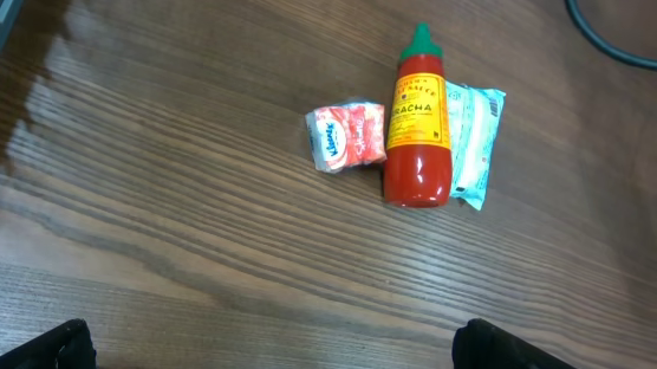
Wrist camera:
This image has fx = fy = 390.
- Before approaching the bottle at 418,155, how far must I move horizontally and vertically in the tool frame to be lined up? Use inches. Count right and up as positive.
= 4.8, -1.4
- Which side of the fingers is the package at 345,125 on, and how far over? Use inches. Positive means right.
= 2.3
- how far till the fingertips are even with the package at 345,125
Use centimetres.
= 26.2
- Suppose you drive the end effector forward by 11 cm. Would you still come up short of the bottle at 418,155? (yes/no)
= Yes
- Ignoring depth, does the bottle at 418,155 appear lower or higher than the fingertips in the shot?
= Higher
